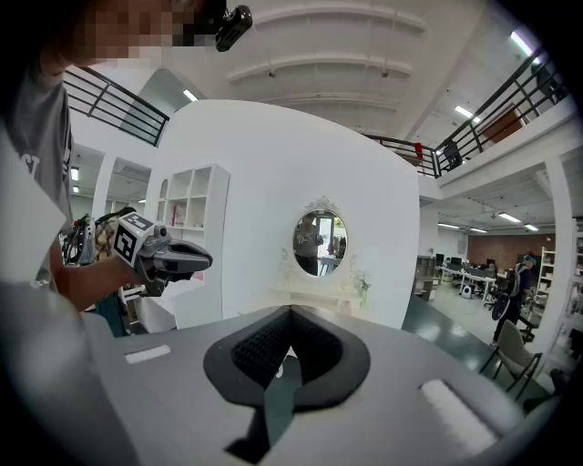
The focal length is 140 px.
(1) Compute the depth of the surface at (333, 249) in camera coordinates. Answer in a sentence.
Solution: In camera coordinates, the surface at (333, 249) has a depth of 113.5 centimeters.
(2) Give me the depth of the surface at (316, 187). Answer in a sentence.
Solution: Looking through the camera, the surface at (316, 187) is about 117.1 centimeters away.
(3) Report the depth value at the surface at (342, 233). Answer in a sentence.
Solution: The camera is separated from the surface at (342, 233) by 111.9 centimeters.
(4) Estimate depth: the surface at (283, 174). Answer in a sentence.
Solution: The surface at (283, 174) has a depth from the camera of 123.9 centimeters.
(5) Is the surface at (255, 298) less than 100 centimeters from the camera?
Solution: No.
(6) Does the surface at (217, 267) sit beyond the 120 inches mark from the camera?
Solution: No.
